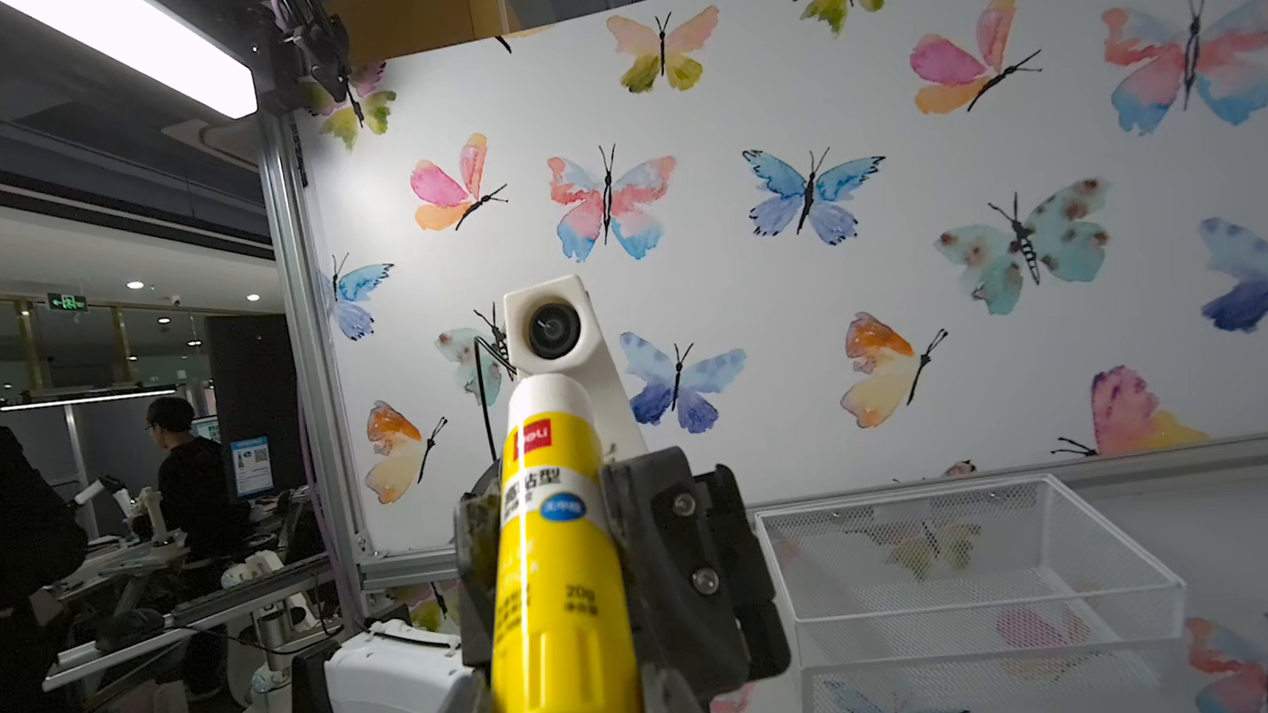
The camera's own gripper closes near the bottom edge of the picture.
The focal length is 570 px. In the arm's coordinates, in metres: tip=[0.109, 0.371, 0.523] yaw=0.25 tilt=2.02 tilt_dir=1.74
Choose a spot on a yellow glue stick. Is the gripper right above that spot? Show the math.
Yellow glue stick: pixel (562, 638)
Spot straight below the gripper: (556, 711)
Offset right in the image ~ 0.003 m
Offset up in the image ~ -0.002 m
Image right, in the arm's axes = (cos(yaw), sin(yaw)) = (cos(0.25), sin(0.25)) = (0.969, 0.247)
Image up, in the arm's axes = (-sin(yaw), cos(yaw)) = (-0.247, 0.969)
Move = offset right * image right + offset up * image up = 0.003 * (0.969, 0.247) + (-0.002) * (-0.247, 0.969) = (0.003, -0.001) m
Goal = tip + move = (0.109, 0.371) + (0.003, -0.001) = (0.112, 0.370) m
Distance to move = sqrt(0.003**2 + (-0.001)**2) = 0.003 m
Lined up (within 0.02 m)? 0.003 < 0.02, so yes
